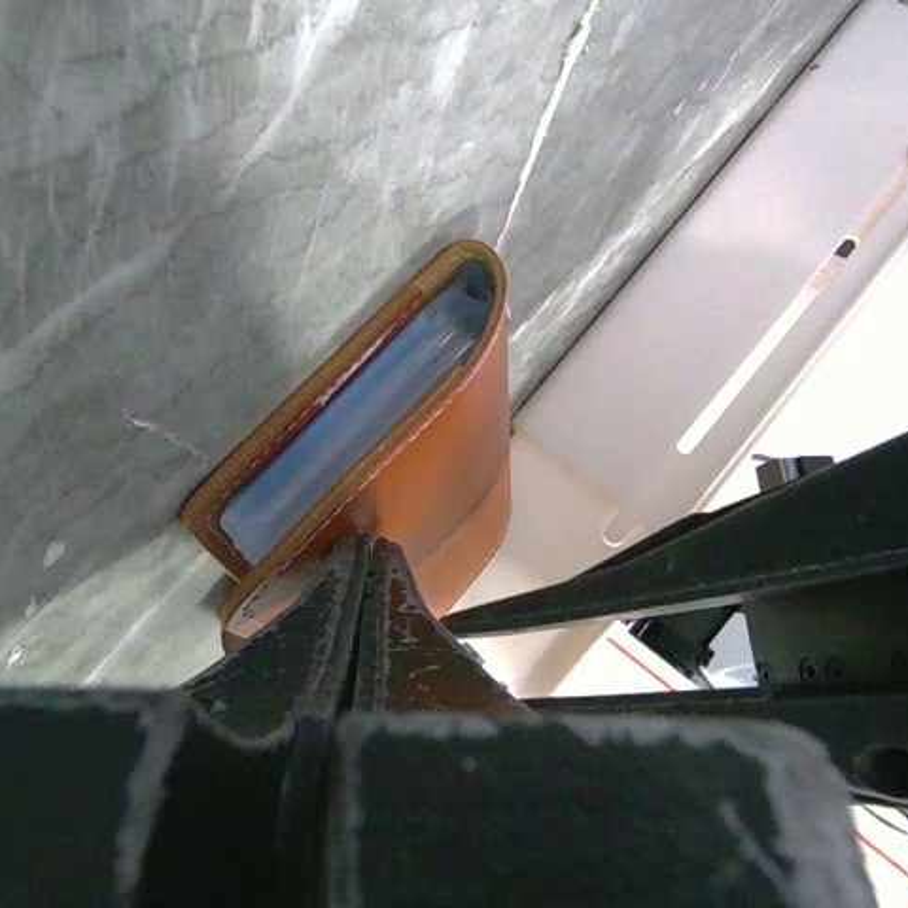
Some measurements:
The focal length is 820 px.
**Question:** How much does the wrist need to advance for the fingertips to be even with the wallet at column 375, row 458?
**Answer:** Around 6mm

